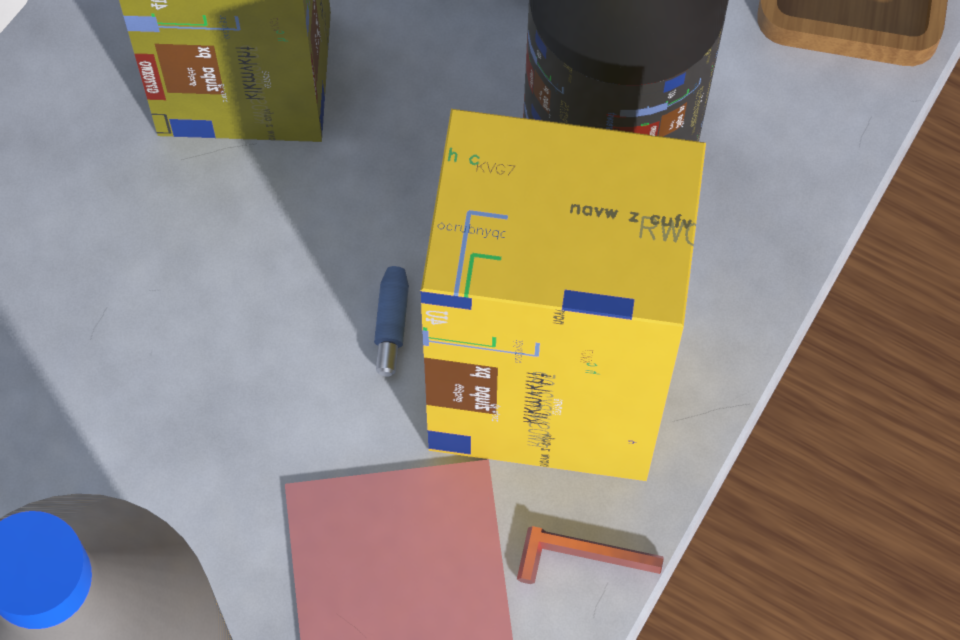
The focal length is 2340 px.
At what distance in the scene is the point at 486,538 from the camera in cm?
97.4

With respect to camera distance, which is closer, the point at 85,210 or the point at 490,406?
the point at 490,406

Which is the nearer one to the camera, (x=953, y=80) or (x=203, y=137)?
(x=203, y=137)

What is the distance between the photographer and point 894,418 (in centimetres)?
190.1

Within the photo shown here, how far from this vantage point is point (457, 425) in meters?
0.952

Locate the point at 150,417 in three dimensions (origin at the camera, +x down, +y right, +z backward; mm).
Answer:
(41, -140, -995)

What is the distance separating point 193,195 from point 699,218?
0.223 m

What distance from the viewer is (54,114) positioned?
3.432 feet

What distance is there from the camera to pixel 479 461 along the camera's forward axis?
986 mm

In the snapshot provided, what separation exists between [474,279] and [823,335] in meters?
1.142

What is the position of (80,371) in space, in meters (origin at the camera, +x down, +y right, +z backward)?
(0.022, -0.171, -1.002)

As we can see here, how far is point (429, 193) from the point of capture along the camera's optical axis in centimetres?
103.3

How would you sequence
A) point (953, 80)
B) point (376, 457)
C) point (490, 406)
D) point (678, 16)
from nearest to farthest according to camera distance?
point (678, 16)
point (490, 406)
point (376, 457)
point (953, 80)

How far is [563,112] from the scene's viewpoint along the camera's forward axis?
3.037 feet

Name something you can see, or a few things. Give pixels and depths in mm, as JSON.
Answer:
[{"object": "hex key", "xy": [579, 549], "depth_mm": 968}, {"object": "plug", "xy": [391, 318], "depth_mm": 998}]

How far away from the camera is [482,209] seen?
2.725 feet

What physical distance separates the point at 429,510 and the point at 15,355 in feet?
0.628

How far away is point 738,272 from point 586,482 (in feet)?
0.385
